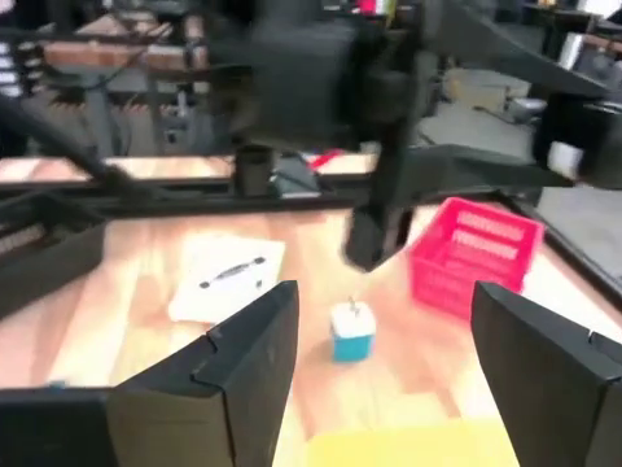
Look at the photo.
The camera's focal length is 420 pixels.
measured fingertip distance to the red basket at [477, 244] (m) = 0.425
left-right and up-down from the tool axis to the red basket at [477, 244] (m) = 0.141 right, 0.139 down
